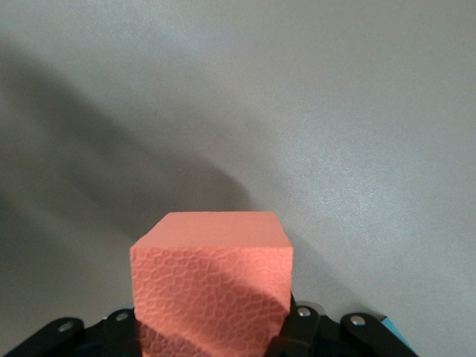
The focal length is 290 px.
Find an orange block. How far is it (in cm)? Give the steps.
Location: (212, 271)
Opposite edges: (132, 284), (290, 284)
Span in pixels = 290 - 132 = 158 px
Physical span: about 5.7 cm
Depth = focal length * physical span / span in pixels = 290 * 5.7 / 158 = 10.5 cm
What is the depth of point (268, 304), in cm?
10.6
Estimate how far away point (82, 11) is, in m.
0.200
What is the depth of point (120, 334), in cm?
10.0
